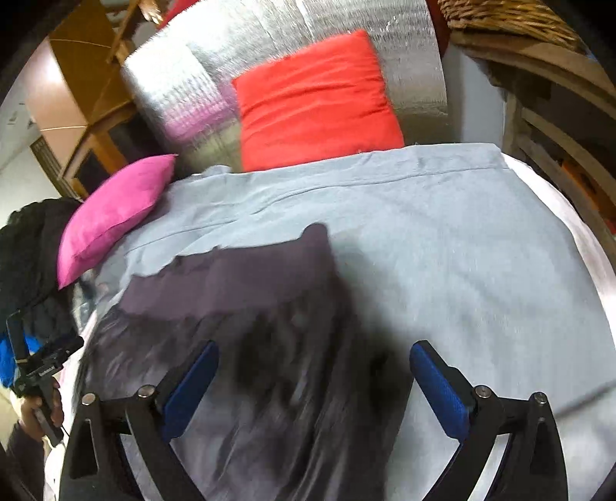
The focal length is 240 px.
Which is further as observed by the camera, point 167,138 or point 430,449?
point 167,138

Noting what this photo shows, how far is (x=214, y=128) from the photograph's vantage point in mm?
634

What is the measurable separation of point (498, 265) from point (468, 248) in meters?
0.039

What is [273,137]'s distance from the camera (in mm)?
455

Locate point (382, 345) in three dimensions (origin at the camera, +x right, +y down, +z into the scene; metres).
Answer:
(0.061, 0.062, 0.184)

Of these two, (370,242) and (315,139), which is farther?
(315,139)

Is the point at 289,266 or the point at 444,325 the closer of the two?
the point at 444,325

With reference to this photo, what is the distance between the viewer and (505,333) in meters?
0.145

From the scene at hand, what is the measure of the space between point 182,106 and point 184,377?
823mm

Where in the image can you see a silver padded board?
(269, 50)

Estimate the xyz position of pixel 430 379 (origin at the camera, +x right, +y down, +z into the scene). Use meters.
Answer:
(0.051, 0.046, 0.083)

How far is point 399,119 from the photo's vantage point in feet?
1.712

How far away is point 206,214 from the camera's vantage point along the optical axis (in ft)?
1.308

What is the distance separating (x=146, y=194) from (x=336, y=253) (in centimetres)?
37.7

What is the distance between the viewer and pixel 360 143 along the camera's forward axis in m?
0.393

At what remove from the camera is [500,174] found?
239 mm

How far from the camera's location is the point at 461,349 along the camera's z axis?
0.513 ft

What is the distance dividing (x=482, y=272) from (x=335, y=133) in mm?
362
